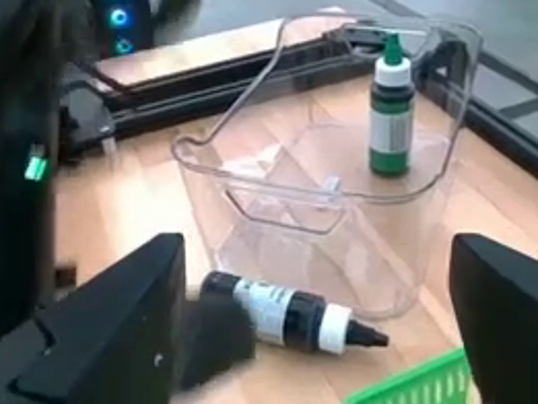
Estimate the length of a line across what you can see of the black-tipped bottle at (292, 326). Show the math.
True size ≈ 3.5 cm
Edge pixels: (287, 348), (300, 292)
Apparent size = sqrt((300 - 287)^2 + (348 - 292)^2) = 57 px
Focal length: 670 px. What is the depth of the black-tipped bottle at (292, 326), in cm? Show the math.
Depth = focal length * true size / apparent size = 670 * 3.5 / 57 = 41.1 cm
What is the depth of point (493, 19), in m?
2.839
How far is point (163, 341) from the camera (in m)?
0.089
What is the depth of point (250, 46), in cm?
78.9
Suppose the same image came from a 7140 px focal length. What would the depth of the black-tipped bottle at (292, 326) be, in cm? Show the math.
Depth = focal length * true size / apparent size = 7140 * 3.5 / 57 = 438.4 cm
